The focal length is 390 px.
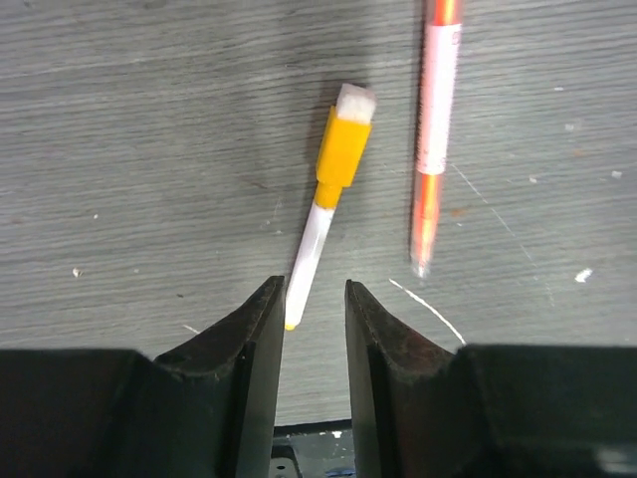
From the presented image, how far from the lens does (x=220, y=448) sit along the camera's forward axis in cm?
6.1

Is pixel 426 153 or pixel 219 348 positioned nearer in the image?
pixel 219 348

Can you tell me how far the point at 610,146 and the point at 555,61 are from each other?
0.150 feet

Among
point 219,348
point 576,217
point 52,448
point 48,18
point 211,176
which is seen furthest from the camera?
point 576,217

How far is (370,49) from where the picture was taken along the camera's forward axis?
4.80 inches

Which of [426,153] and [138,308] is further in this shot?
[138,308]

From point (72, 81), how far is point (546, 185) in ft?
0.580

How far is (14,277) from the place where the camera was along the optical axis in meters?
0.170

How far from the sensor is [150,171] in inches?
5.64

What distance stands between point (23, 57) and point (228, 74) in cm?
6.2

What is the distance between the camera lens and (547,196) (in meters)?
0.160

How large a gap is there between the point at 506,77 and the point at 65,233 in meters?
0.176

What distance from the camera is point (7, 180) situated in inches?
5.59

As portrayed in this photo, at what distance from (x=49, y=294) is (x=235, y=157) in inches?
4.49

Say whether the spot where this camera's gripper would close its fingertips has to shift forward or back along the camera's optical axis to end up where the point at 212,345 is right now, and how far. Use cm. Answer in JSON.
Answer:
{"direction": "back", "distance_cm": 6.7}

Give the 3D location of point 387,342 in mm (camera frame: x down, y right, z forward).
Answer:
(22, 15, 86)

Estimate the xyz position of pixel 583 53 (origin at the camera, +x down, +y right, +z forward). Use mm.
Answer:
(-61, 87, 126)

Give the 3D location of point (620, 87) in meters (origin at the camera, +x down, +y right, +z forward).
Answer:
(-0.053, 0.105, 0.134)

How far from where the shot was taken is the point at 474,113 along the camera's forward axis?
137 mm

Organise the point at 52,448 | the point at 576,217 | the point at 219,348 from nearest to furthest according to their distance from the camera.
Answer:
the point at 52,448 → the point at 219,348 → the point at 576,217

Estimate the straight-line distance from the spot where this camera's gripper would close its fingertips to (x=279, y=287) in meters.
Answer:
0.022

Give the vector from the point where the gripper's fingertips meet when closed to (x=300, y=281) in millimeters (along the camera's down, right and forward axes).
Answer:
(1, -6, 23)

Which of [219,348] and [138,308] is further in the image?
[138,308]

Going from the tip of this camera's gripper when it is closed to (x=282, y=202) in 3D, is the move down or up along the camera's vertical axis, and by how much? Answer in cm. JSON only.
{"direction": "up", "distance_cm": 3.2}

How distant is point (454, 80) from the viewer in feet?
0.424

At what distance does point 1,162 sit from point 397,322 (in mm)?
147

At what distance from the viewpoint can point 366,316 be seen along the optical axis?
0.102 metres
